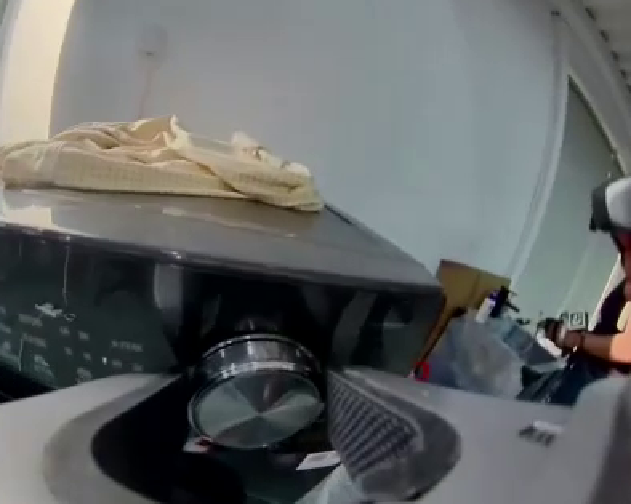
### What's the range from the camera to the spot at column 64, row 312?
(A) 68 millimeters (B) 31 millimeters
A

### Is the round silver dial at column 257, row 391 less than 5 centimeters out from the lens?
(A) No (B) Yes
A

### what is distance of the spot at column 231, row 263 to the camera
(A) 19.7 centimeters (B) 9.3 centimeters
B

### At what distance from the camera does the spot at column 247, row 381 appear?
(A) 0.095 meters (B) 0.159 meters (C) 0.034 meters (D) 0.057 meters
A

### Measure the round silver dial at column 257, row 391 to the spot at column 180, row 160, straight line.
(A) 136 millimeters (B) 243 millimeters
B

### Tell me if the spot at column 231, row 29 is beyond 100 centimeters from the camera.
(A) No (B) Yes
A

